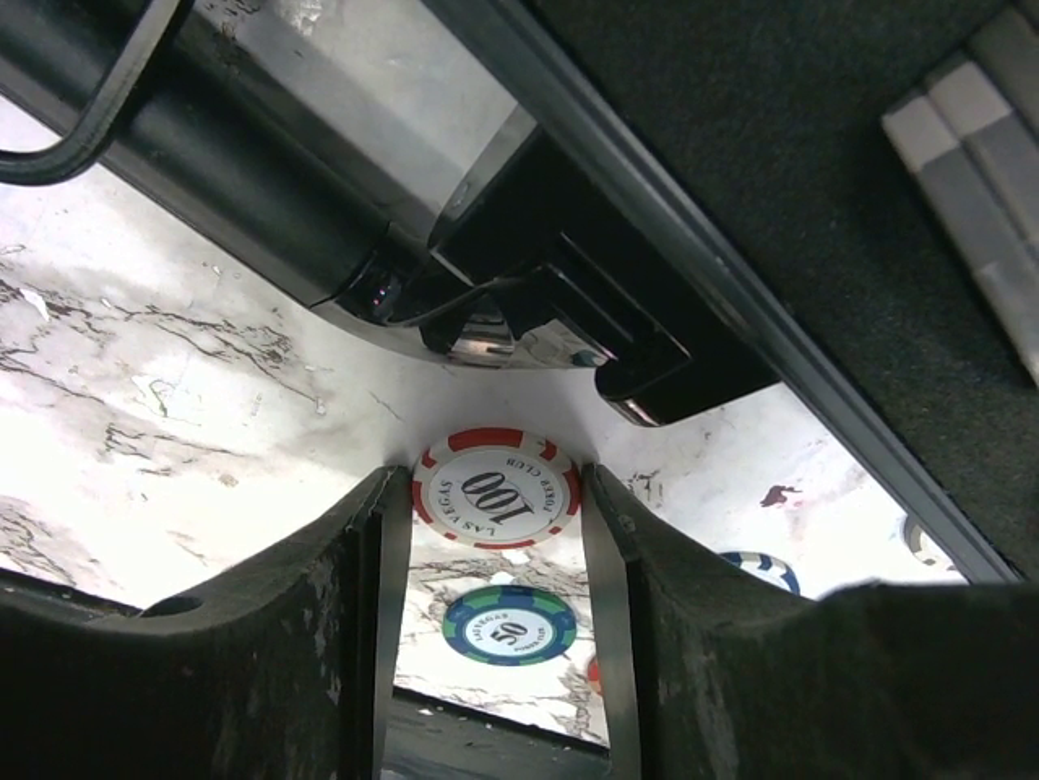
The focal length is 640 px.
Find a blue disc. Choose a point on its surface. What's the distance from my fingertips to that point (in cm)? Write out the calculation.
Where the fingertips would meet: pixel (499, 478), depth: about 14.9 cm
Blue disc: pixel (499, 624), depth: about 18.7 cm
Ahead = object depth - fingertip depth = 18.7 - 14.9 = 3.8 cm
Right of the fingertips: about -0.2 cm
Down from the fingertips: about 4.8 cm
Straight-line distance = sqrt(ahead^2 + right^2 + down^2) = sqrt(3.8^2 + (-0.2)^2 + 4.8^2) = 6.1 cm
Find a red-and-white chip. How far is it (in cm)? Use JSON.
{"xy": [495, 488], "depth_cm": 14.9}
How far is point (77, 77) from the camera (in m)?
0.073
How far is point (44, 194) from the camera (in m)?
0.106
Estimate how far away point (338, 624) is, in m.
0.086
